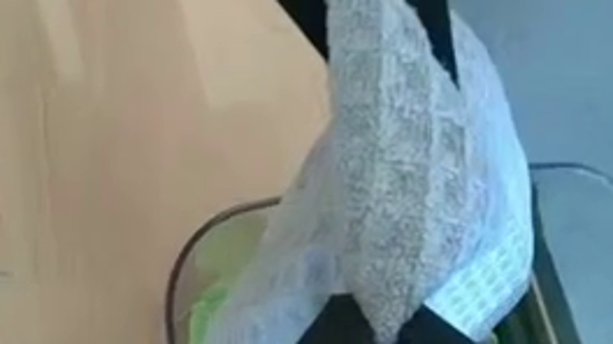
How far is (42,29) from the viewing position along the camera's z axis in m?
0.320

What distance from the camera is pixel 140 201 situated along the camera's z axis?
31.1 cm

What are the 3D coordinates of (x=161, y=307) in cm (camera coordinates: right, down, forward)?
(-5.9, 5.5, 30.1)

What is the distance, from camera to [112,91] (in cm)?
32.1

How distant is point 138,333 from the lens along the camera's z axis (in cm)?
29.6

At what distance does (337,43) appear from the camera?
0.114m

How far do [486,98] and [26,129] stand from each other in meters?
0.229

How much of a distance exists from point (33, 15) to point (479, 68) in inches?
9.62

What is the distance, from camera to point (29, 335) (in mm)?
283

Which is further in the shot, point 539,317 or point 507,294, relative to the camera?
point 539,317

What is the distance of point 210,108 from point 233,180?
0.034m

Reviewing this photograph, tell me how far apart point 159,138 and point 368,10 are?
22.1 cm

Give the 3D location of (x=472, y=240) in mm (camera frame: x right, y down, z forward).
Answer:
(25, 10, 111)

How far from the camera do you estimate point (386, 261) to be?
0.101 m

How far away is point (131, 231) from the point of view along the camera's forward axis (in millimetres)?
306

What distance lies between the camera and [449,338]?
9.0 cm

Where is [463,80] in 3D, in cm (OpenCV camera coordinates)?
(2.5, -1.4, 12.1)

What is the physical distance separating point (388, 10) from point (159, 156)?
0.220 m

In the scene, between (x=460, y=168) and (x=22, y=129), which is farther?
(x=22, y=129)

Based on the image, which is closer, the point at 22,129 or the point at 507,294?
the point at 507,294

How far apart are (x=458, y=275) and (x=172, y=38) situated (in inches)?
9.98
